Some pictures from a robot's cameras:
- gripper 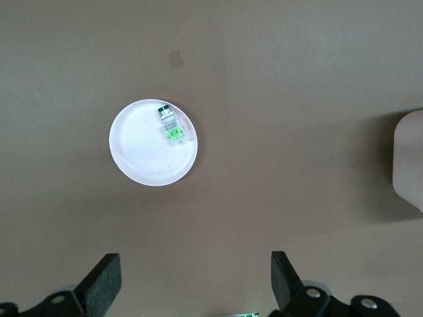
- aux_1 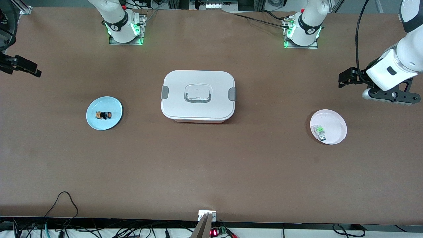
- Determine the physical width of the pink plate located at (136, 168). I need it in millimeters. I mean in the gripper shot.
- 188 mm
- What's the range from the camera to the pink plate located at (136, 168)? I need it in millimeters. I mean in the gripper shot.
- 566 mm
